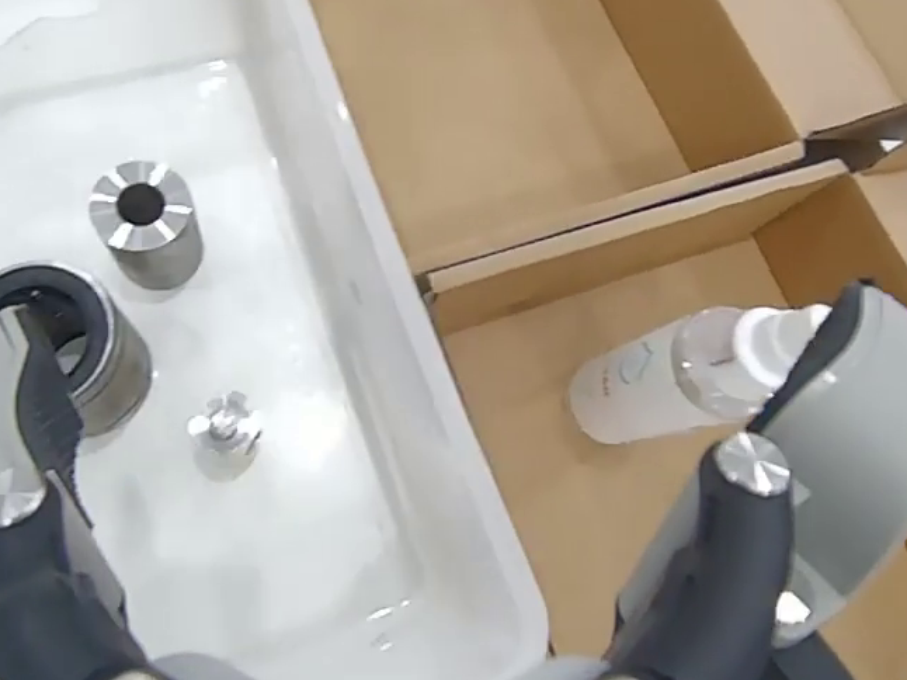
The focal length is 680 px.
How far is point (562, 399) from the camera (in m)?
0.309
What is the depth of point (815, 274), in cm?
33.0
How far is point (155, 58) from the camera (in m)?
0.323
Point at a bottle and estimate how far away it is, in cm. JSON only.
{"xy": [711, 367], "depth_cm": 21.5}
